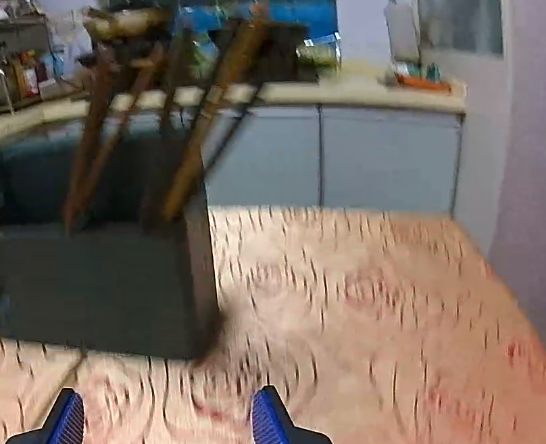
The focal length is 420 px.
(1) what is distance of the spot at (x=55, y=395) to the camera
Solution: Its depth is about 25.6 centimetres.
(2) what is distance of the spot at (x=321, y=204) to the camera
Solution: Its depth is about 115.7 centimetres.
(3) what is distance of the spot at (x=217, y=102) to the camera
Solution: Its depth is about 19.7 centimetres.
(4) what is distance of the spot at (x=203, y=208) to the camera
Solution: Its depth is about 29.6 centimetres.
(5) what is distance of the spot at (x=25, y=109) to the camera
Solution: Its depth is about 123.9 centimetres.
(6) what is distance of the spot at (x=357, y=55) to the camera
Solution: Its depth is about 149.4 centimetres.
